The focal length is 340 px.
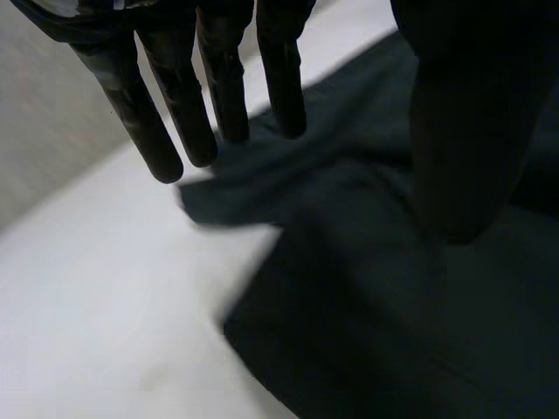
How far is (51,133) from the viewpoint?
0.62 metres

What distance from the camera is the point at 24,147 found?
60.9 cm

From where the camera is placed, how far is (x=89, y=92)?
0.63 meters

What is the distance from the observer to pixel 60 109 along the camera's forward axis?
2.014 feet

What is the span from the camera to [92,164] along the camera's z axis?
67.7 cm

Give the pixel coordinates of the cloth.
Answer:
[367,289]

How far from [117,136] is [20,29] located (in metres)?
0.21

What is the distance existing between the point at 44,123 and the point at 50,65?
100mm

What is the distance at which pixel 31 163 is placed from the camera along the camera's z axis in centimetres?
62.3

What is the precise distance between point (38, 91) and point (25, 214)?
0.760 feet

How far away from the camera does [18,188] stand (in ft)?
2.06

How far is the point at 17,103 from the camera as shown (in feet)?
1.91

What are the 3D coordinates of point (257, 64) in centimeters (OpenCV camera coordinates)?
(-5.1, -32.4, 74.6)

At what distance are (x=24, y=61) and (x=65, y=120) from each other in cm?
10.5

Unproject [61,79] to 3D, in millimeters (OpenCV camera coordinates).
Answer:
(-386, -234, 599)
